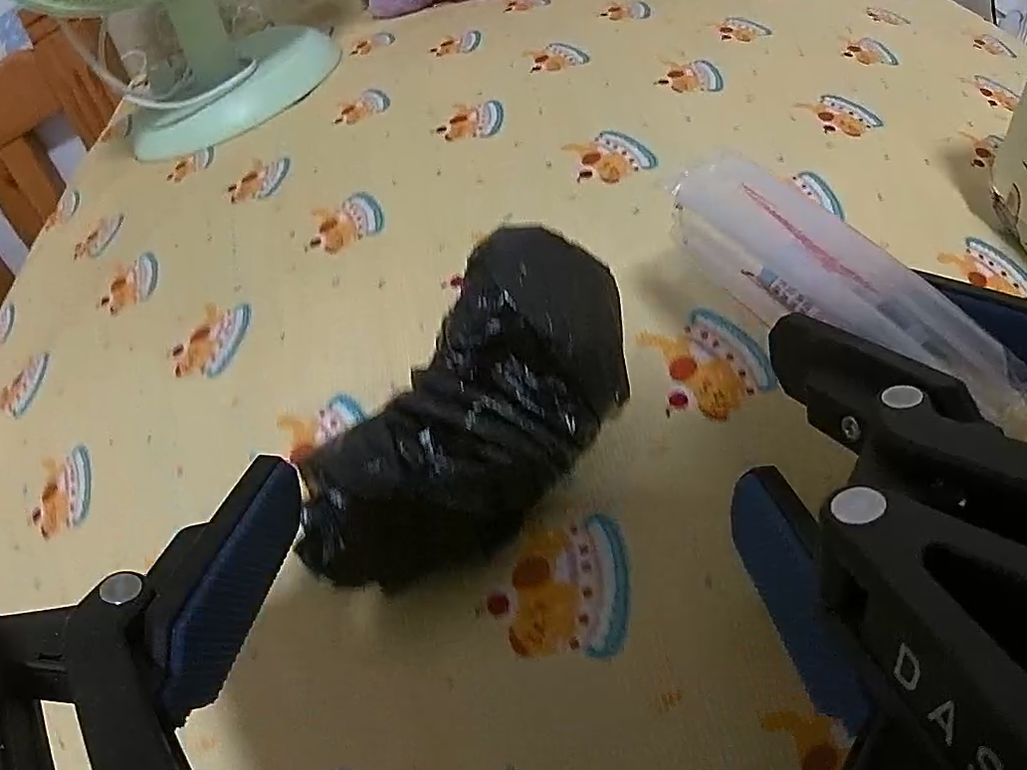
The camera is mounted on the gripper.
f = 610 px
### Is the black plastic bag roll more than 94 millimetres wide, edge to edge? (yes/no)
No.

